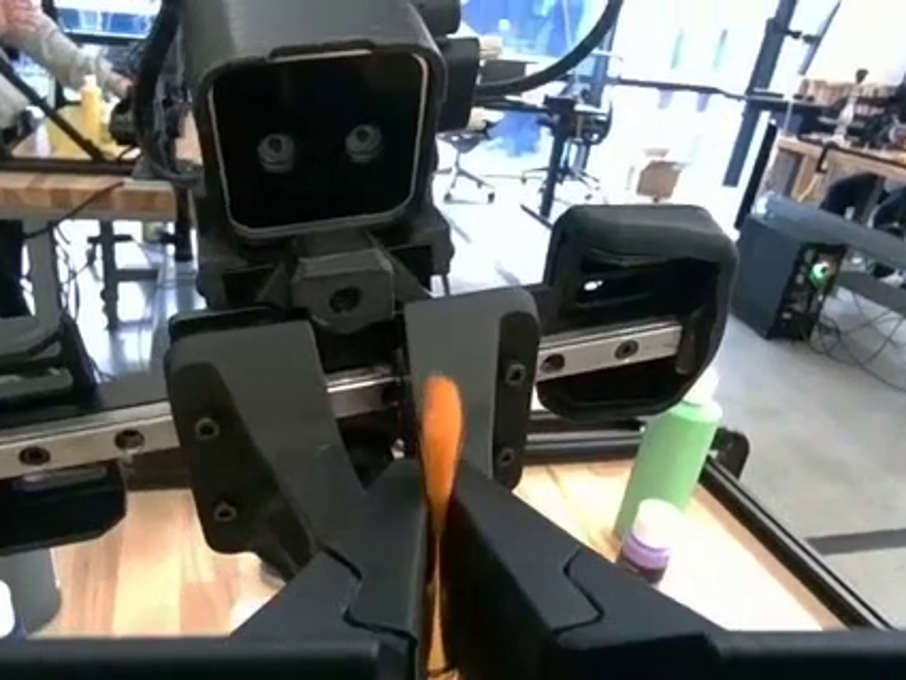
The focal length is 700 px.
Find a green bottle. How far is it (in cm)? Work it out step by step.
Location: (678, 433)
Opposite edges: (641, 445), (701, 467)
Size in pixels = √((701 - 641)² + (467 - 445)²) = 64 px
Real size ≈ 4.8 cm
Distance = focal length · real size / size in pixels = 700 · 4.8 / 64 = 52.5 cm
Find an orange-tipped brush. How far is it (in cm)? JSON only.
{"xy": [438, 435], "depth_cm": 9.5}
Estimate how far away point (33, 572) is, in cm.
43.3
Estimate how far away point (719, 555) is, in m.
0.58
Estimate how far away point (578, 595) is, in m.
0.06
